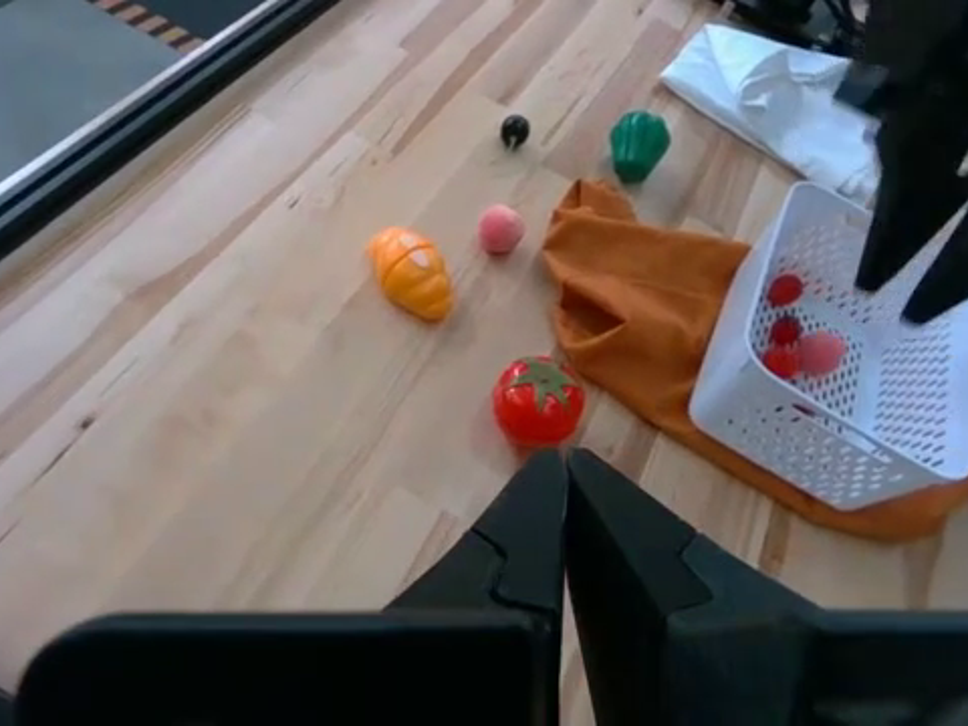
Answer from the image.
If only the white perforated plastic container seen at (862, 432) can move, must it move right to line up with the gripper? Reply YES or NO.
NO

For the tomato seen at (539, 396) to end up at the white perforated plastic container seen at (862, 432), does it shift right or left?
Right

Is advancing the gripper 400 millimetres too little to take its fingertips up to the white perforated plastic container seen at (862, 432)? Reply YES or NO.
NO

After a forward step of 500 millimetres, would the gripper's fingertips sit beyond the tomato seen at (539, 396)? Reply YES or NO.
YES

